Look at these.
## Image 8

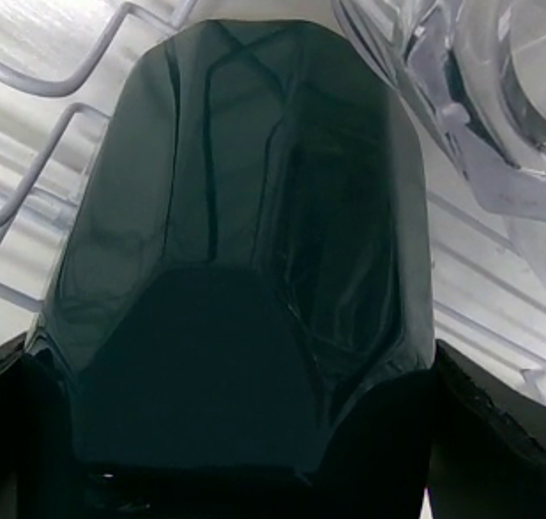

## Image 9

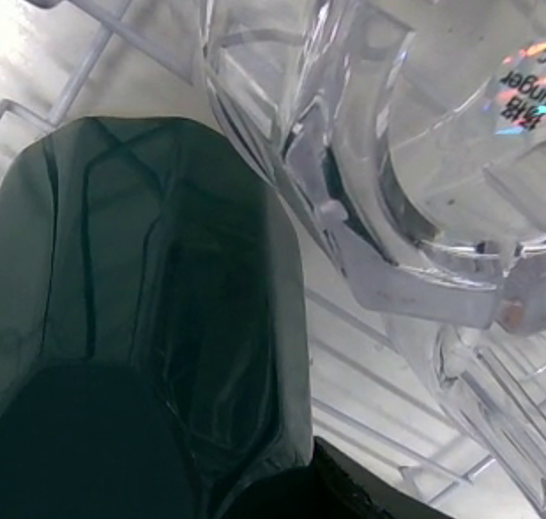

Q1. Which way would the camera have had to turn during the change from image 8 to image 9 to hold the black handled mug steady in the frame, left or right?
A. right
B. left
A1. B

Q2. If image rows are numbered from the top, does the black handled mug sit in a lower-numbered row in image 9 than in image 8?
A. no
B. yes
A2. A

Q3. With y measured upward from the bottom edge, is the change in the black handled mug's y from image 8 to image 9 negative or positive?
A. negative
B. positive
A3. A

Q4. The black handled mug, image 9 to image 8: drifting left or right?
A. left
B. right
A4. B

